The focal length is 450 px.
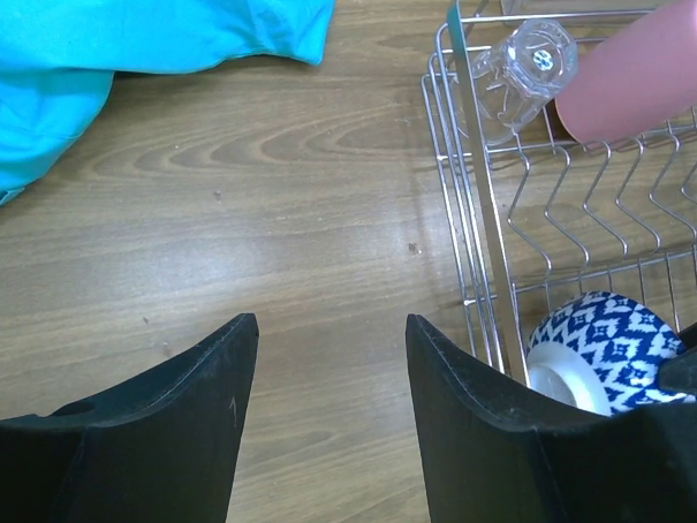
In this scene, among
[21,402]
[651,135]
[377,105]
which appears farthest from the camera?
[651,135]

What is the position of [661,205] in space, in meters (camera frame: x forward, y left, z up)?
(0.410, -0.288, 0.051)

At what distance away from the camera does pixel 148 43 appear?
25.3 centimetres

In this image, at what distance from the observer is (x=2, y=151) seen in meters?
0.247

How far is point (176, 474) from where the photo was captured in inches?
3.18

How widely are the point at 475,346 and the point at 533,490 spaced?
0.316 metres

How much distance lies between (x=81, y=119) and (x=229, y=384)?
22.2 cm

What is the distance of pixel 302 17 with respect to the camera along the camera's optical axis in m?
0.306

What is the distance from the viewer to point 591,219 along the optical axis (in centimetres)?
39.1

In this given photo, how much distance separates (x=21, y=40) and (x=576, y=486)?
28.4 centimetres

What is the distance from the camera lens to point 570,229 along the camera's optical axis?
1.264 ft

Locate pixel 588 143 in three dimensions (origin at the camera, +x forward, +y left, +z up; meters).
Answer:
(0.352, -0.188, 0.093)

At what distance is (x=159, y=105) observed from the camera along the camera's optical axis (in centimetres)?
31.6

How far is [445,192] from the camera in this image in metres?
0.359

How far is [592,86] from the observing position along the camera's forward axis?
0.323 m

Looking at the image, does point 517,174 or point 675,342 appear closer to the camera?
point 675,342

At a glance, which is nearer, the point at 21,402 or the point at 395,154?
the point at 21,402

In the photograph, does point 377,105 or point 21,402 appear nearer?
point 21,402

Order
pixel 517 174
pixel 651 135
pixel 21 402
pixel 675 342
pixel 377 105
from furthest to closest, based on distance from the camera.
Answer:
pixel 651 135, pixel 517 174, pixel 377 105, pixel 21 402, pixel 675 342

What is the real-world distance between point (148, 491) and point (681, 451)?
0.071 m

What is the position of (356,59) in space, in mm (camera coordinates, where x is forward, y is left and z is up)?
(352, -6, 157)

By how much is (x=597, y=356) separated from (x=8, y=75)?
0.360m

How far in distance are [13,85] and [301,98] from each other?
17.7 centimetres
